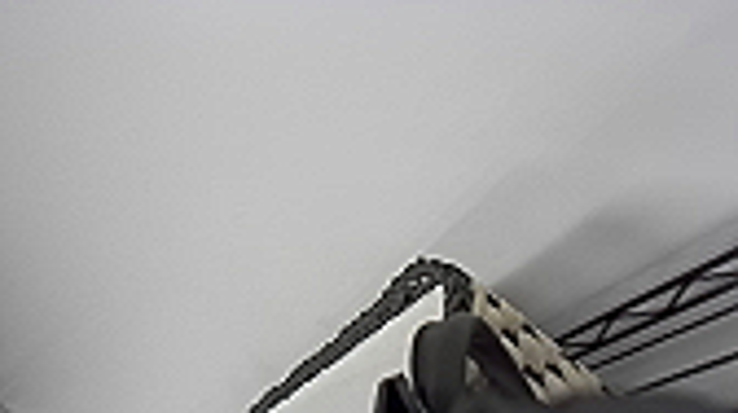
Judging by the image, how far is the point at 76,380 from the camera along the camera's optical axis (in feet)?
2.56

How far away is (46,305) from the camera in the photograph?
0.66 metres

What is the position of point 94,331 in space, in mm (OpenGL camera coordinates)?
(-445, -206, -643)

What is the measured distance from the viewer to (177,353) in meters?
0.59

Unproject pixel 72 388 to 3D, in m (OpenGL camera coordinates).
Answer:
(-0.606, -0.380, -0.807)

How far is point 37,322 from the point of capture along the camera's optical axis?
0.70 m

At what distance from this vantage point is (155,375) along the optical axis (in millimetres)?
647

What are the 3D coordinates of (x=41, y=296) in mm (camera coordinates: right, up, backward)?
(-543, -149, -652)

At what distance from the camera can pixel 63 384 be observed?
2.668ft

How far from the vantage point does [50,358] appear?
0.77 meters

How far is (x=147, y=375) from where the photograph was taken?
660 millimetres

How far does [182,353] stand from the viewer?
23.10 inches
